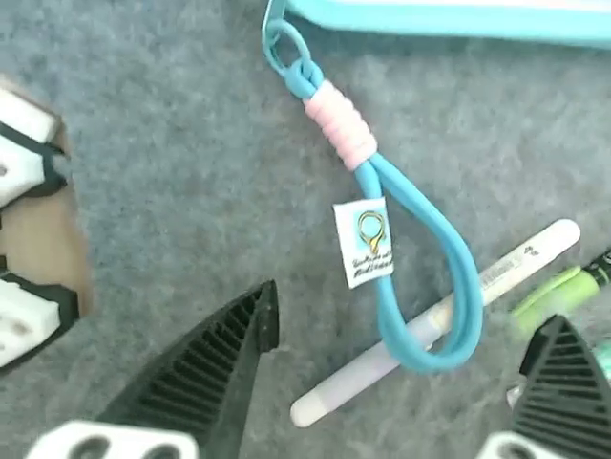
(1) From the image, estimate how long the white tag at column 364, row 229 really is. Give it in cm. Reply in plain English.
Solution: Probably 2.9 centimetres.
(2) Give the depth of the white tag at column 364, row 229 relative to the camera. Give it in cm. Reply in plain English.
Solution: The depth is 15.5 centimetres.
